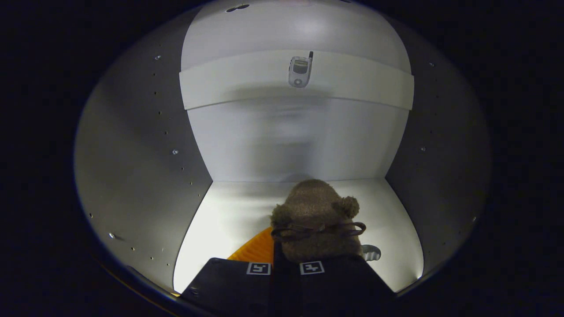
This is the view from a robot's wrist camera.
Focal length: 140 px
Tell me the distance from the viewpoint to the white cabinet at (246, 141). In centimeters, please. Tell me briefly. That's 19.1 centimetres.
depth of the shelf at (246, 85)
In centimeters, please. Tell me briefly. Somewhere near 14.0 centimetres.
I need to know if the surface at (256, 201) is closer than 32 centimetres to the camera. yes
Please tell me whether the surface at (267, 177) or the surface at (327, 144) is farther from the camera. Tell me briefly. The surface at (267, 177) is the more distant one.
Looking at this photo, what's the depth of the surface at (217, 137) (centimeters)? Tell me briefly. I'd estimate 18.7 centimetres.
